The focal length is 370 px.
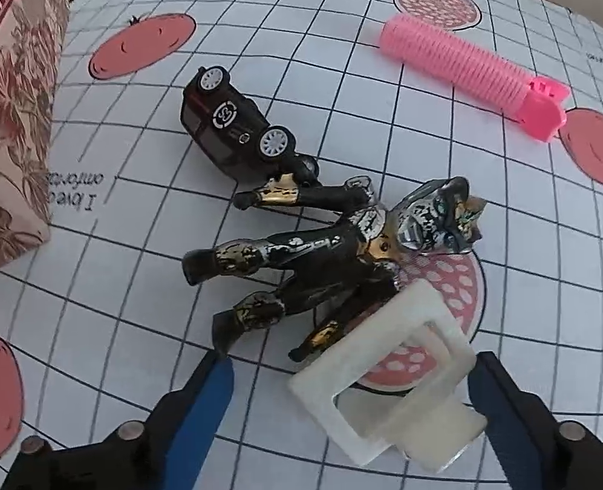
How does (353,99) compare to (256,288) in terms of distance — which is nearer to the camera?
(256,288)

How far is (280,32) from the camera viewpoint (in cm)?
19.1

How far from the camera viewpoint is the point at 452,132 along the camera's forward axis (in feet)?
0.530

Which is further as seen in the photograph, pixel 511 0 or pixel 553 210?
pixel 511 0

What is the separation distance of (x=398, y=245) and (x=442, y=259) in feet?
0.130

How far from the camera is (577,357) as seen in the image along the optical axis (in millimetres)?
121

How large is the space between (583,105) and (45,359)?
0.323m

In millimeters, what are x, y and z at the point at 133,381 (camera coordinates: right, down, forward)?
(-64, 50, 123)

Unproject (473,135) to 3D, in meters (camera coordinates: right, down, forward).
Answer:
(0.082, -0.054, 0.161)

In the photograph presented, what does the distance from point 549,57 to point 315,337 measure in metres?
0.242

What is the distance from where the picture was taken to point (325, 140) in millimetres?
160

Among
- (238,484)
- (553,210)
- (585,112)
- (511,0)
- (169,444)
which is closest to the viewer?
(169,444)

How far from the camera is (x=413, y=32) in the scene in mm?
167

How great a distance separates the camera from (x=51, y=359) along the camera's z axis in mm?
125

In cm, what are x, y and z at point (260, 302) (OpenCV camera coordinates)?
(-1.3, 1.7, 11.2)

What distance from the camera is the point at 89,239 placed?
0.144m

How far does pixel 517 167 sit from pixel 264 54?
14.4cm

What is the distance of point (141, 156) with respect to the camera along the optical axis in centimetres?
15.9

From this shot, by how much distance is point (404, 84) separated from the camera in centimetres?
17.3

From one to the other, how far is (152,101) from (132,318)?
11.1 centimetres

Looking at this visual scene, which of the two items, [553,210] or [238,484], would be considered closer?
[238,484]

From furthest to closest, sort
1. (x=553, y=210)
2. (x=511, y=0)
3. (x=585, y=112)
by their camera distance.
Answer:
1. (x=511, y=0)
2. (x=585, y=112)
3. (x=553, y=210)

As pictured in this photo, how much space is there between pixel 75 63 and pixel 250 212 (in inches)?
7.02
